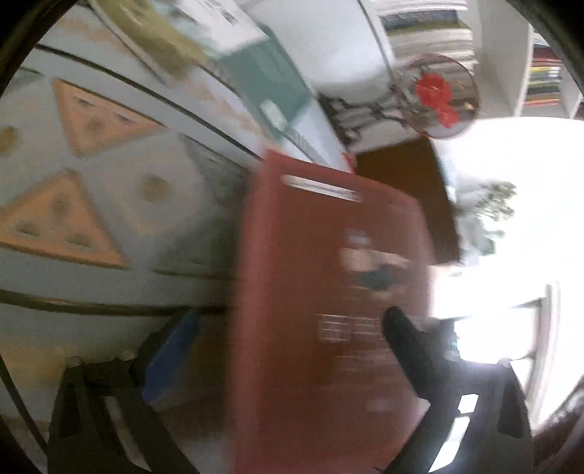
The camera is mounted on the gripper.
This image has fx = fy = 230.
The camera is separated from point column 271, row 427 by 0.082 meters.
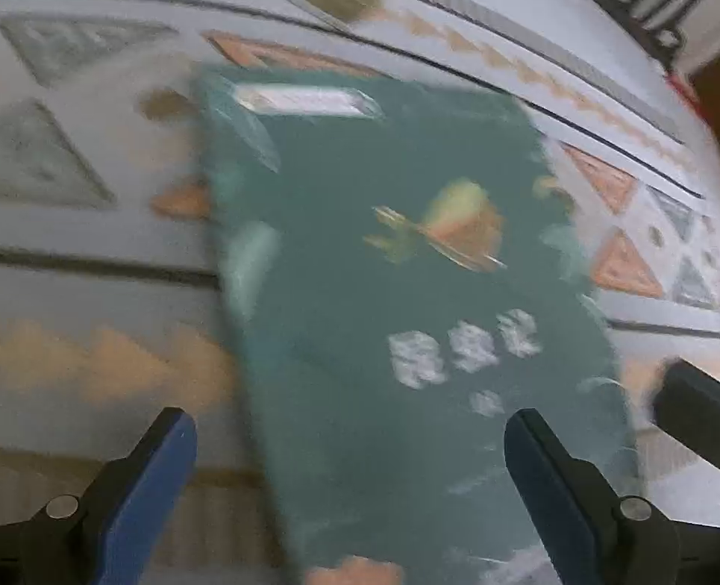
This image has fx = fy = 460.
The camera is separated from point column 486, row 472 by 0.159 meters.
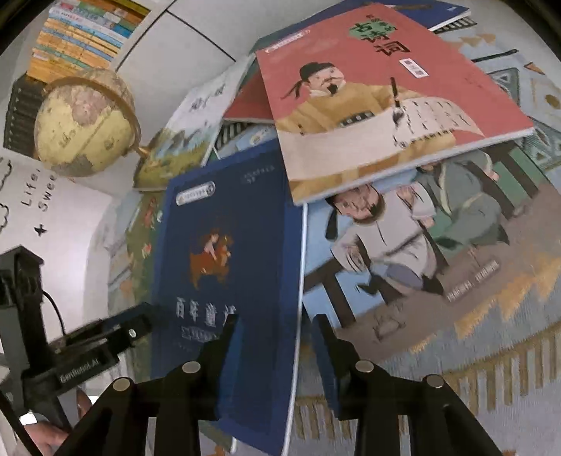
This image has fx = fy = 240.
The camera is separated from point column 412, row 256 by 0.104 meters.
